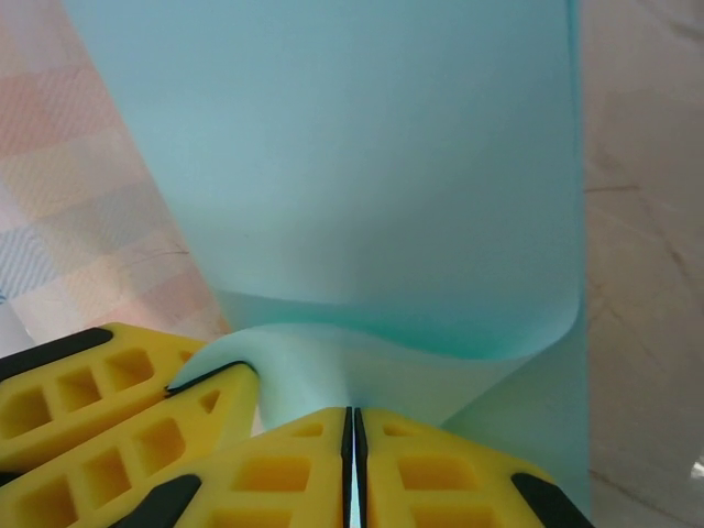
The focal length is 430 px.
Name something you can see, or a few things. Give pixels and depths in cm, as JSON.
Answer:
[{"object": "paper", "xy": [363, 165], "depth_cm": 6.6}]

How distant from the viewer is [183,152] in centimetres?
9.8

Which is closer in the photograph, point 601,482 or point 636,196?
point 636,196

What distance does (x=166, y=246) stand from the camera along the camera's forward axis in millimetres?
130

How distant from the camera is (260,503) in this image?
0.056 m

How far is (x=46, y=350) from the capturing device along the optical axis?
0.362ft

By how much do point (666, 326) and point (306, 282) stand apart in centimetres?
6.2

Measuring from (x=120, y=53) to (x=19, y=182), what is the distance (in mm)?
158

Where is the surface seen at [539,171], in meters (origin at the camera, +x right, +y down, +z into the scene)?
(0.022, -0.011, 0.050)

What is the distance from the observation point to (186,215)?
0.365 feet

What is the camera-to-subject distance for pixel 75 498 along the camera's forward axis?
0.083 meters

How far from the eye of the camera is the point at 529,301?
0.194ft

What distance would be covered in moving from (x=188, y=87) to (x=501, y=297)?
0.070 meters

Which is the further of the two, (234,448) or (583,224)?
(234,448)

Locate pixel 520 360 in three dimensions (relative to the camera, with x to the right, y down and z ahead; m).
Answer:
(0.026, 0.014, 0.065)

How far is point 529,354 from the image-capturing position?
63 millimetres

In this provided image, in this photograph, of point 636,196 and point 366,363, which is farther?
point 366,363
